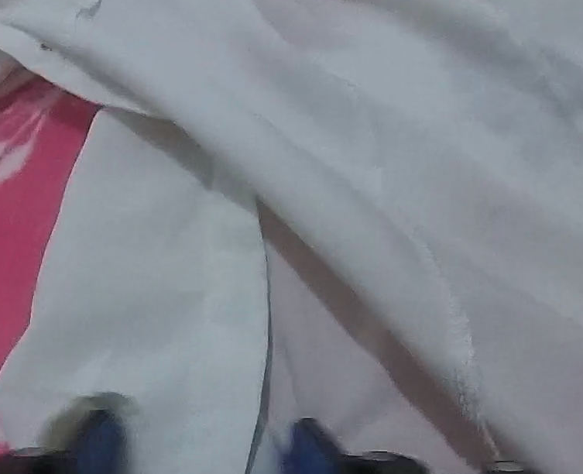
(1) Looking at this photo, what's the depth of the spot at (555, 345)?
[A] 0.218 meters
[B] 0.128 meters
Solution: [B] 0.128 meters
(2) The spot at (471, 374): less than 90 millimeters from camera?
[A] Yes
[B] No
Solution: [B] No
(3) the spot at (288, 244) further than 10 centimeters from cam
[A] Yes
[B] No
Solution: [A] Yes
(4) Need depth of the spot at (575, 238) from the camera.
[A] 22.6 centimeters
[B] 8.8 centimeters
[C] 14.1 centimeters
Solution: [C] 14.1 centimeters
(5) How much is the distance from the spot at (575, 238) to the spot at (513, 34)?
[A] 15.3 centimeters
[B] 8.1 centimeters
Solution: [B] 8.1 centimeters
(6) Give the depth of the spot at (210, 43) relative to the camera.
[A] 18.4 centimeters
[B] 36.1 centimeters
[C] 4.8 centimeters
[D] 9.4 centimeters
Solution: [A] 18.4 centimeters
